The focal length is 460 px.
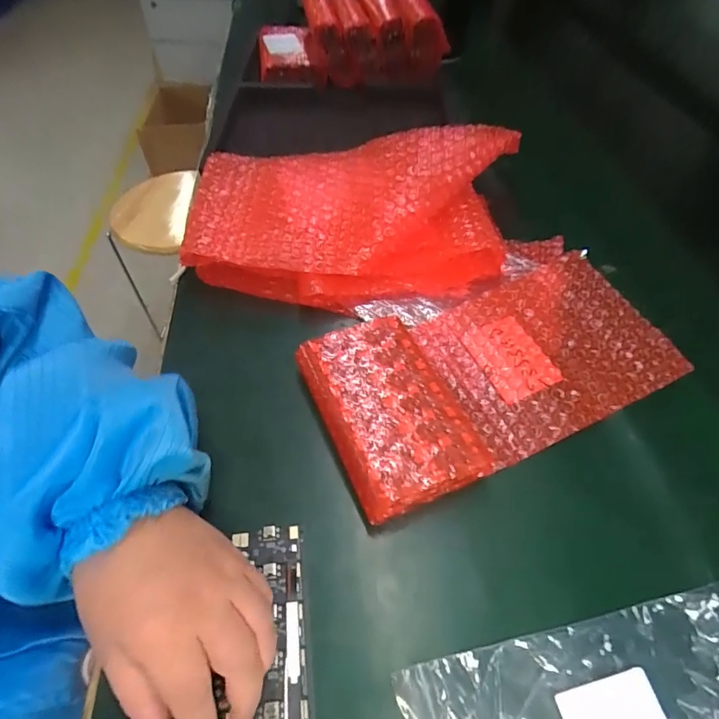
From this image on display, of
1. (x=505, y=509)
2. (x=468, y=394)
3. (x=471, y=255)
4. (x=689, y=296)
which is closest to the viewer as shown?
(x=505, y=509)

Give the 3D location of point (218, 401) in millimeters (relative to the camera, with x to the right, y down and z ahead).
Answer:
(-107, 32, 348)

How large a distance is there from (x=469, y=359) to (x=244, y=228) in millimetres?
237

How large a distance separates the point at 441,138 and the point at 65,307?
325mm

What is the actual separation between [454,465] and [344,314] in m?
0.177

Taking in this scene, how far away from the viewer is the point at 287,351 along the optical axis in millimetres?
369

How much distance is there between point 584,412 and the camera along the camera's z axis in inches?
13.18

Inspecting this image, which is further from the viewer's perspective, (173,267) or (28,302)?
(173,267)

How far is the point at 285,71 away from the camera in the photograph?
64.9cm

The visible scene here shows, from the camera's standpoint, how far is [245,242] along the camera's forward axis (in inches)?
16.33

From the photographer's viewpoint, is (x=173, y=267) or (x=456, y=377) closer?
(x=456, y=377)

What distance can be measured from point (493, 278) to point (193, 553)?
324 millimetres

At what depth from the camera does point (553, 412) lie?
0.336 metres

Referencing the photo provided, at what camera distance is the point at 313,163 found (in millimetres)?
460

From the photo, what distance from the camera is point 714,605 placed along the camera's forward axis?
25.5cm

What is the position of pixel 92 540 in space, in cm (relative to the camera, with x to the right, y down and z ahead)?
(-12.6, 8.5, 21.5)

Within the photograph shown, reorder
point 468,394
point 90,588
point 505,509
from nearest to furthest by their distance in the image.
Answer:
1. point 90,588
2. point 505,509
3. point 468,394

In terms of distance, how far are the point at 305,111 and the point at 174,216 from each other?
2.257ft

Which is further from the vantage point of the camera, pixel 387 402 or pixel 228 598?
pixel 387 402

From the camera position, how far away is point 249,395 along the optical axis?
35.1 centimetres

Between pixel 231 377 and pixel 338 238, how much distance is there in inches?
6.18

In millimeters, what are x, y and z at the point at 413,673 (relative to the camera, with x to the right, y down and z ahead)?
(28, 164, 237)

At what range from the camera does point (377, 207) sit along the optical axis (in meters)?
0.405
